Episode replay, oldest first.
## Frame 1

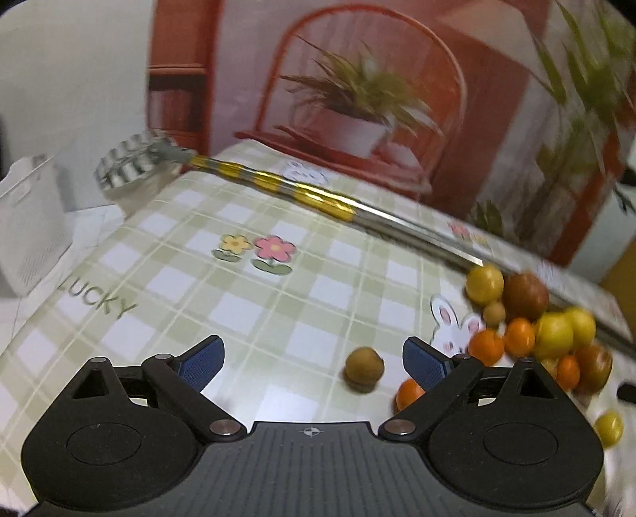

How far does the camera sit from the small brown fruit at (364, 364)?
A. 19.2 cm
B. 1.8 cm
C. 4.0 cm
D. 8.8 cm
A.
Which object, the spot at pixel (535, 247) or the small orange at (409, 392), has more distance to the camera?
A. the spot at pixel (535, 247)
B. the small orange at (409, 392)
A.
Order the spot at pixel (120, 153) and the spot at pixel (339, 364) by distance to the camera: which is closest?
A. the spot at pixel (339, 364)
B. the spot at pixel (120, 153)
A.
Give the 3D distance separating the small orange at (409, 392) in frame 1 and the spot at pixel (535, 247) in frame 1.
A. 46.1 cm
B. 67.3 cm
B.
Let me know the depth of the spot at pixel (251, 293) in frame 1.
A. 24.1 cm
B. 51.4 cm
A.
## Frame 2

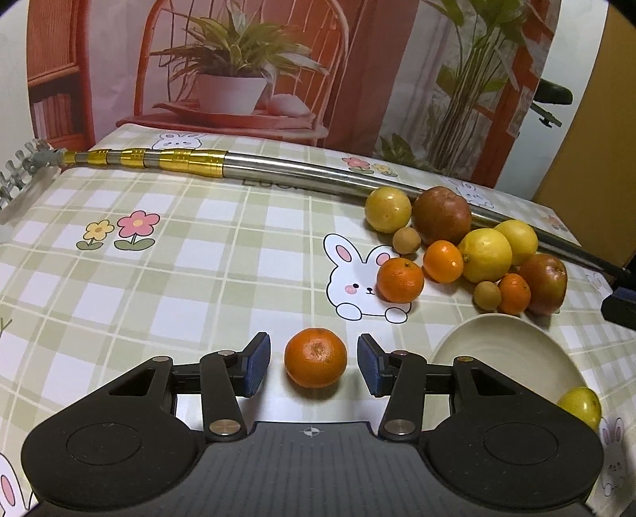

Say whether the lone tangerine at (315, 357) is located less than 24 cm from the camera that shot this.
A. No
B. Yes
B.
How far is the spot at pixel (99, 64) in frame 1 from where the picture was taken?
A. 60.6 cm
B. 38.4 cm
A.
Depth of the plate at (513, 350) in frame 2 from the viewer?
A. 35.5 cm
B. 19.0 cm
B.
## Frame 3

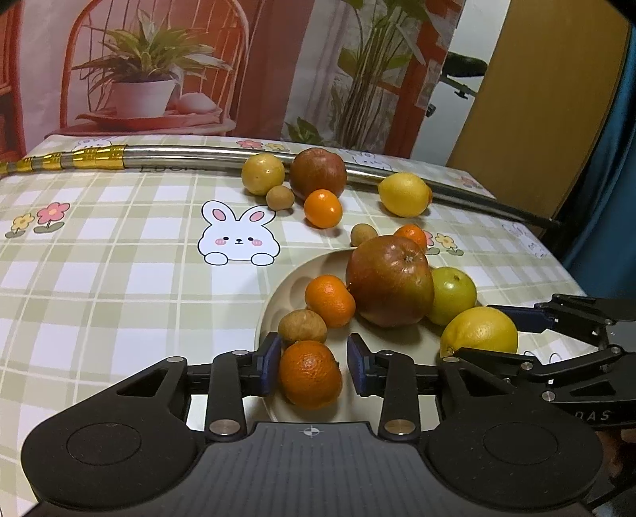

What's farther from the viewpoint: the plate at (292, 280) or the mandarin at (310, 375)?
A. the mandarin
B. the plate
B.
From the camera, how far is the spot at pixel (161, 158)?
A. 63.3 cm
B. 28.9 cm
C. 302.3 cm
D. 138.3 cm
B.
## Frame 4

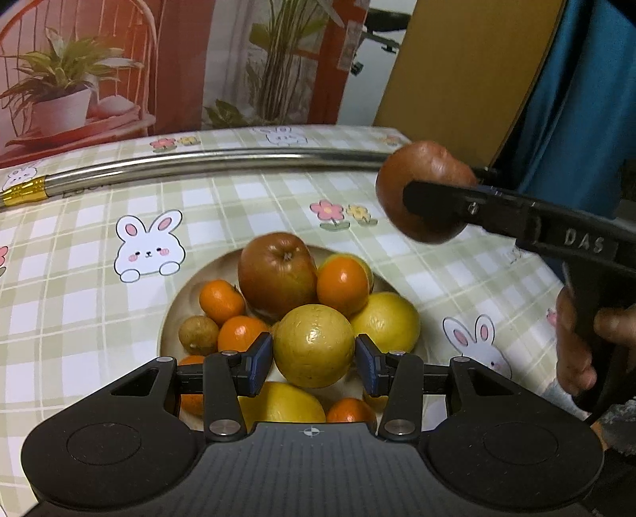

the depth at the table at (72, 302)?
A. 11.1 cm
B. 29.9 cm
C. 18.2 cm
C.
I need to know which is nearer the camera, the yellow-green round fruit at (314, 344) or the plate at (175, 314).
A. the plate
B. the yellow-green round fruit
B.
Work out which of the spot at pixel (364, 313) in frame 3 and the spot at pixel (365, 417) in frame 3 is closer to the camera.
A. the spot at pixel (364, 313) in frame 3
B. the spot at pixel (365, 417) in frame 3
B.
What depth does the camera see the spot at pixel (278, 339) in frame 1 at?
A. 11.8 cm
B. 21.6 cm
B.
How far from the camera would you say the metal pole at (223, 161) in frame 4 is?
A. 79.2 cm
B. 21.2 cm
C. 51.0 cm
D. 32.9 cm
D.
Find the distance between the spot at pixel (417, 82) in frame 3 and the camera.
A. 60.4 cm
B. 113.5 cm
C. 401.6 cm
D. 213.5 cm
A.
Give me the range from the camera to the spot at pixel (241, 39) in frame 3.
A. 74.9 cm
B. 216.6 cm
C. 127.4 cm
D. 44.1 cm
D.
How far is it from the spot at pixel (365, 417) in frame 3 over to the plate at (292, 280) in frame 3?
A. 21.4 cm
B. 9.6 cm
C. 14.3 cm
B.
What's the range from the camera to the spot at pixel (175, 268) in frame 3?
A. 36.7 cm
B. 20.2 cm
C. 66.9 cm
B.
